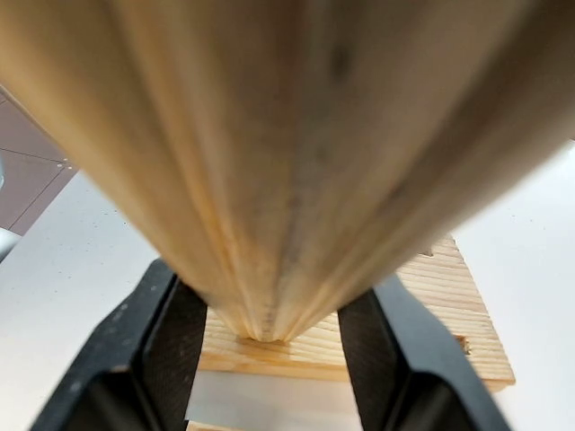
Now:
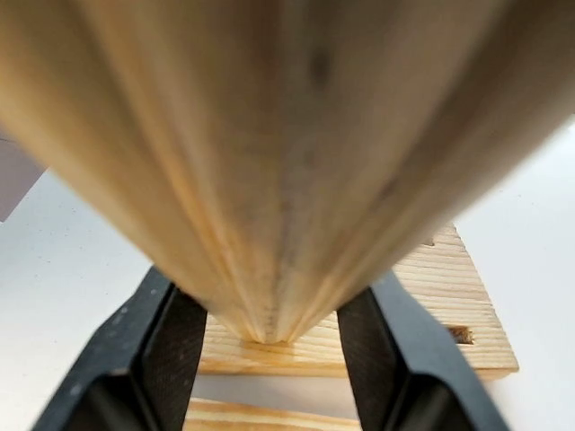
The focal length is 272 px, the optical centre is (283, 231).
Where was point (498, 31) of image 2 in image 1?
on the gripper
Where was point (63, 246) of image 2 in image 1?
[86, 261]
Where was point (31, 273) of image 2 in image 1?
[54, 288]
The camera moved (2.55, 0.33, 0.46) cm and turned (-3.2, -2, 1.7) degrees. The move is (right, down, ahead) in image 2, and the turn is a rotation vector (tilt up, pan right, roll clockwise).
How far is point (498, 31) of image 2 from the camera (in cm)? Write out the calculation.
Same point in image 1: it moves with the camera, so can't triangulate
Estimated depth ≈ 2.8 cm
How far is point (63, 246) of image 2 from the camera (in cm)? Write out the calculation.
Same point in image 1: (86, 261)
Lens distortion: small
With the camera's turn undone = (86, 261) rotated by (3.2, 2, -1.7) degrees = (102, 251)
Shift in x = 102 - 63 = 39 px
Pixels from centre = 102 - 283 = -181 px
Depth = (focal length · move right - pixels from centre · move ahead) / shift = (272 · 2.55 - (-181) · 0.46) / 39 = (693.6 - (-83.26)) / 39 = 776.86 / 39 = 19.9 cm
